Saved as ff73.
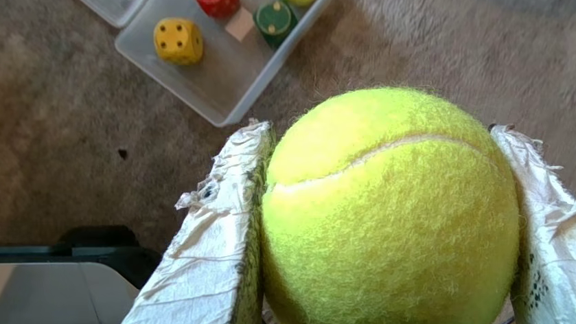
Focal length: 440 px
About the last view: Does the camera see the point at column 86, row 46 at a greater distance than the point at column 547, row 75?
yep
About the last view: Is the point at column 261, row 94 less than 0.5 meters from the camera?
nope
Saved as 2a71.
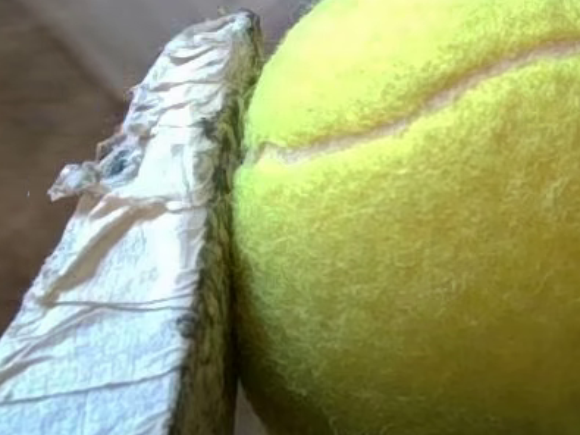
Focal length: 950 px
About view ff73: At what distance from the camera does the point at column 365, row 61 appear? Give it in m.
0.63 meters
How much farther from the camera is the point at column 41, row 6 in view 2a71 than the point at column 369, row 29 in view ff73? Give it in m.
0.26 meters
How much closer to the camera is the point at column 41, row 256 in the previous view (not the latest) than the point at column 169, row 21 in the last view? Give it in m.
0.43 meters
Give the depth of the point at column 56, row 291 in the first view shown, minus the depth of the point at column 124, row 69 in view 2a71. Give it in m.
-0.43 meters
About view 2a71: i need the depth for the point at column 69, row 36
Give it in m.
0.87 meters
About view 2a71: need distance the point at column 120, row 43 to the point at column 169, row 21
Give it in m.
0.05 meters
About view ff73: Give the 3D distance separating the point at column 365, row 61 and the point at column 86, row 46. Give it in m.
0.41 meters
